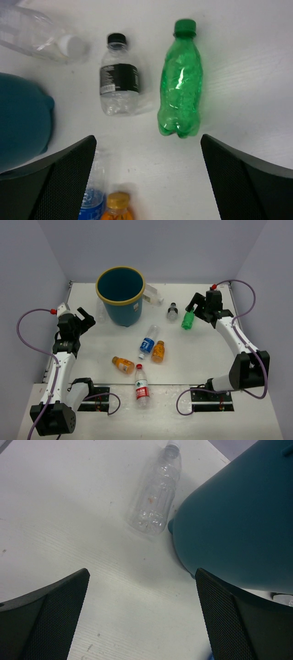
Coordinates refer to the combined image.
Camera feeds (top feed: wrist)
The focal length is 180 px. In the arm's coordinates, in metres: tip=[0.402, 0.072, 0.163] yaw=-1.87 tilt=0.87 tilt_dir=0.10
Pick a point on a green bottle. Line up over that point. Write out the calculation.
Green bottle: at (180, 98)
Where the gripper would land: (180, 119)
Offset right in the picture ≈ -0.001 m
Offset up in the picture ≈ 0.027 m
Picture right, in the arm's axes = (cos(yaw), sin(yaw)) = (cos(-1.87), sin(-1.87)) = (-0.295, -0.956)
Picture up, in the arm's axes = (-sin(yaw), cos(yaw)) = (0.956, -0.295)
Move = offset right × picture right + offset up × picture up = -0.001 × (-0.295, -0.956) + 0.027 × (0.956, -0.295) = (0.026, -0.007) m
Goal = tip + move = (0.402, 0.072) + (0.026, -0.007) = (0.428, 0.065) m
Distance to move = √(0.026² + (-0.007)²) = 0.027 m
Lined up to begin with (within 0.02 m)? 0.027 ≥ 0.02, so no
